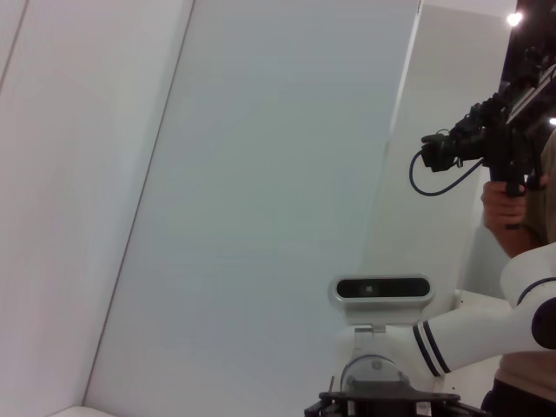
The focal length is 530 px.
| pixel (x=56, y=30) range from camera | 0.59m |
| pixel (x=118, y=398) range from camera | 0.87m |
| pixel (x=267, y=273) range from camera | 0.84m |
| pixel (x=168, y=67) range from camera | 0.87m |
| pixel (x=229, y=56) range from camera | 0.88m |
